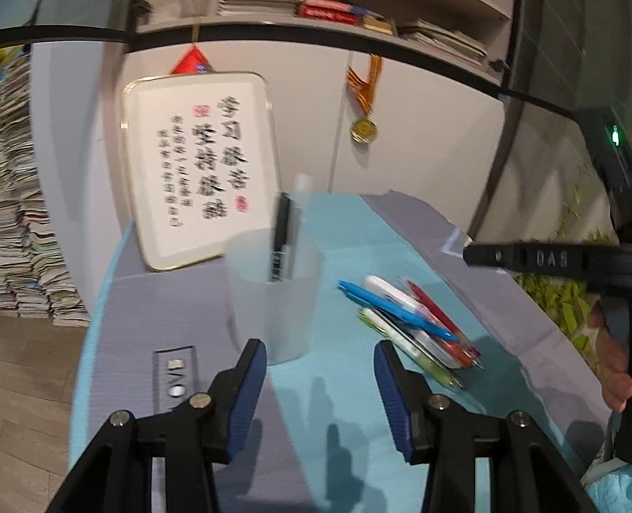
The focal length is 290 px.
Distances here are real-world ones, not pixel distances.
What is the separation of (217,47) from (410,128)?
1.684 feet

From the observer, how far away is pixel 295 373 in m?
0.225

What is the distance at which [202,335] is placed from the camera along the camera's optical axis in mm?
242

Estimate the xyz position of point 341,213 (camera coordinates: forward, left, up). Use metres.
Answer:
(0.481, -0.042, 0.075)

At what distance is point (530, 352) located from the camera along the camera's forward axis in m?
0.259

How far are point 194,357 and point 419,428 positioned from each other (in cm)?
21.3

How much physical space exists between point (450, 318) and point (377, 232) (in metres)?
0.189

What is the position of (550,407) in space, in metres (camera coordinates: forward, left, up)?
(0.193, -0.253, -0.158)

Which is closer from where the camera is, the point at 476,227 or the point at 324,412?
the point at 324,412

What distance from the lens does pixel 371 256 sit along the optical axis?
0.382 meters

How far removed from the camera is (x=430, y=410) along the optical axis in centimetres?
6.6

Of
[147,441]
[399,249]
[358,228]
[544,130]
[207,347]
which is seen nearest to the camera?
[147,441]

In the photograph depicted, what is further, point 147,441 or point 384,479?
point 384,479

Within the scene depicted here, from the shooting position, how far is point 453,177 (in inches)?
30.80

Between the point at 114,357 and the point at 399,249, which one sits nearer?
the point at 114,357

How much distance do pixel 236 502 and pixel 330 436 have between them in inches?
3.42

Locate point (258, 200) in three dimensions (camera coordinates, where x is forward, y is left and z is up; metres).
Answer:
(0.359, 0.075, 0.073)

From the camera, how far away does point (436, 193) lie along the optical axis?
0.807m

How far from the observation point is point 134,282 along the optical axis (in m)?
0.281

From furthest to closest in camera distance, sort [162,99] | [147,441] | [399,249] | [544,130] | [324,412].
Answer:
[544,130] → [399,249] → [162,99] → [324,412] → [147,441]

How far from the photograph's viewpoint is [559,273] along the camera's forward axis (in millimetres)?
100

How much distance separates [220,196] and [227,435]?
31.1 cm

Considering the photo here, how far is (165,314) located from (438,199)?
81.4 cm
